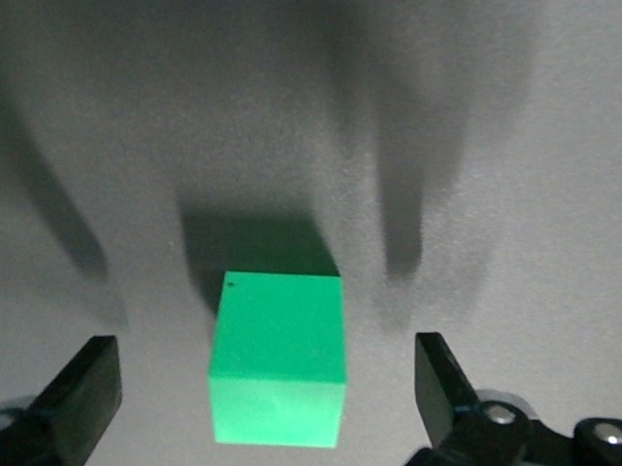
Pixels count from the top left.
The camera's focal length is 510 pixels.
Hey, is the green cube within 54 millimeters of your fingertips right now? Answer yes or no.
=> Yes.
